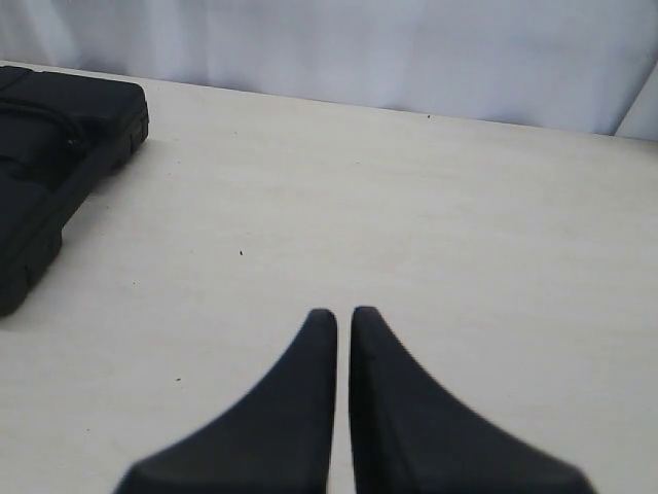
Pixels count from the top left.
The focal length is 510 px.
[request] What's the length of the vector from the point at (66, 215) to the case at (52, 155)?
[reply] Approx. 69 millimetres.
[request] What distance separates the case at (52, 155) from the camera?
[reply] Approx. 425 millimetres.
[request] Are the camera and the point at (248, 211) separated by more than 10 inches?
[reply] Yep.
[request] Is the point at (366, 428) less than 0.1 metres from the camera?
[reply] Yep.
